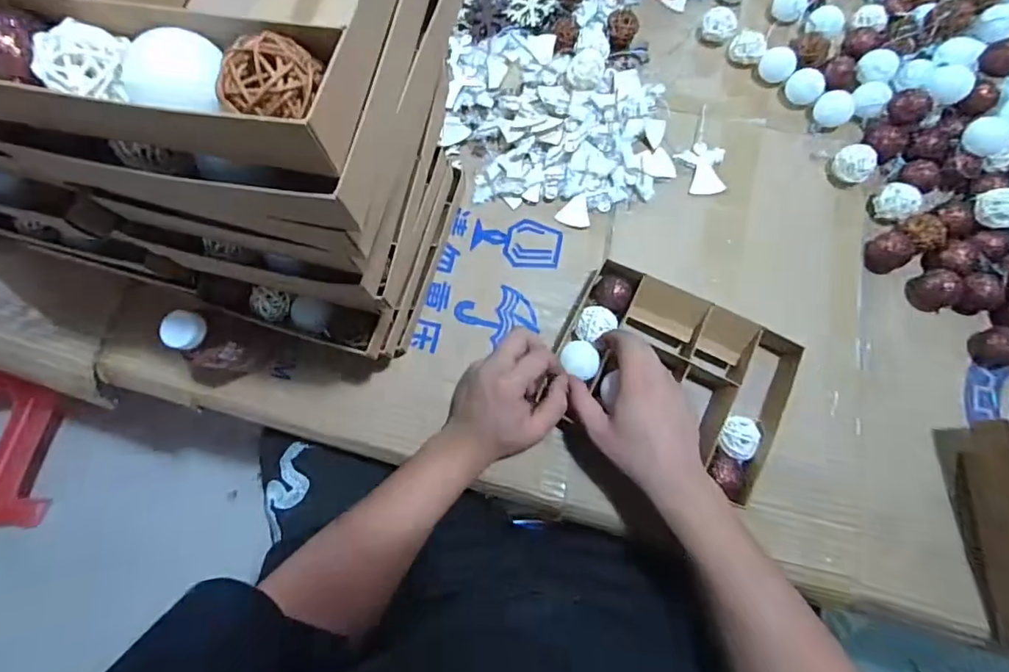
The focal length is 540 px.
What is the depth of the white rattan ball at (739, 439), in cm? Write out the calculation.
Opposite edges: (749, 417), (729, 458)
True span ≈ 4.3 cm
Span in the image = √((749 − 729)² + (458 − 417)²) = 46 px
Depth = focal length × true span ÷ span in the image = 540 × 4.3 ÷ 46 = 50.5 cm
